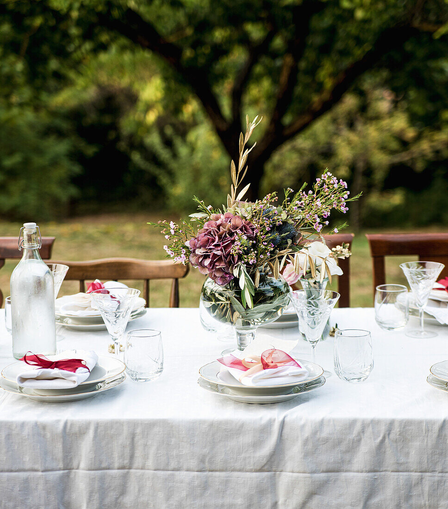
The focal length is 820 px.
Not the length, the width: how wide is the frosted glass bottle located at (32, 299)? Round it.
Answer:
0.1 meters.
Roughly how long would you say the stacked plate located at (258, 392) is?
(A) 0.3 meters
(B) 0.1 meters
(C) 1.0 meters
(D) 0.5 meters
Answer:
A
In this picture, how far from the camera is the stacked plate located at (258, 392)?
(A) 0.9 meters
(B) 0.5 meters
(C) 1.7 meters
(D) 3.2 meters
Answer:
C
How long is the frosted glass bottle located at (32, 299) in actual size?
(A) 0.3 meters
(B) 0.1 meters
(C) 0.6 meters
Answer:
A
